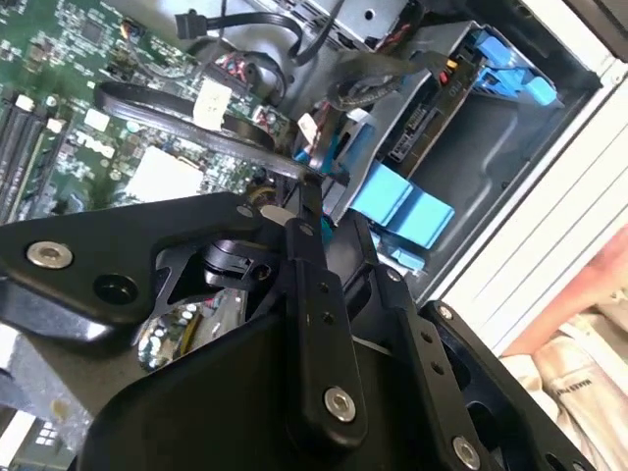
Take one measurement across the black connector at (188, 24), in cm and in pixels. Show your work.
Physical span ~ 1.8 cm
Opposite edges: (177, 26), (206, 22)
Span in the image = sqrt((206 - 177)**2 + (26 - 22)**2) = 29 px
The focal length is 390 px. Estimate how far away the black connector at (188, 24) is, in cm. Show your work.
Distance from the camera = focal length * physical span / span in the image = 390 * 1.8 / 29 = 24.2 cm
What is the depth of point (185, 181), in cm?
30.2
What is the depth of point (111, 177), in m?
0.296
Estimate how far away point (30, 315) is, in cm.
6.2
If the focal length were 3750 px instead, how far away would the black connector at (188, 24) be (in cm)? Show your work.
Distance from the camera = focal length * physical span / span in the image = 3750 * 1.8 / 29 = 232.8 cm
